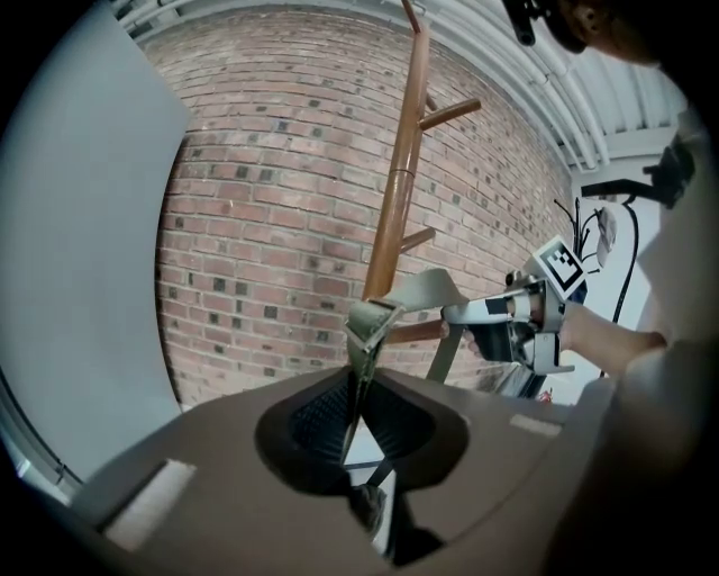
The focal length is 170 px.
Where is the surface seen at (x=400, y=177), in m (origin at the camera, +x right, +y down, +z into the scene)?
(0.049, -0.126, 0.171)

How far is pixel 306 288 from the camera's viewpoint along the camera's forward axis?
1.663ft

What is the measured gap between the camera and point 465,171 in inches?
21.26

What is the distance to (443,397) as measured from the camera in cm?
5.9

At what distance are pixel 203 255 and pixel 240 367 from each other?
1.317 feet

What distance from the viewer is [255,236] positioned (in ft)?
1.452

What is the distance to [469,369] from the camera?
769mm

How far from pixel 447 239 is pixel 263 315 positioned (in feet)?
2.281

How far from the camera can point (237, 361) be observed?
501 mm

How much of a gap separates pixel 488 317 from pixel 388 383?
0.522ft

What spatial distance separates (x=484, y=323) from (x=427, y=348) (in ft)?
1.820

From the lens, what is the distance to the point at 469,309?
7.10 inches

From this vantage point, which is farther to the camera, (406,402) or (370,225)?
(370,225)

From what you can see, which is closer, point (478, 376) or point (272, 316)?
point (272, 316)

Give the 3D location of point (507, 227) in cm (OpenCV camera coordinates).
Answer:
(72.7, -28.9, 64.3)

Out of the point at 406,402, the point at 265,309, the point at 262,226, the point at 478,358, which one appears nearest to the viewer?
the point at 406,402

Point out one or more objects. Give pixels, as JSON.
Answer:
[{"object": "low peg", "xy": [412, 332]}]

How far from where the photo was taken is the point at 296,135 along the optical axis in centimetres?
40.0
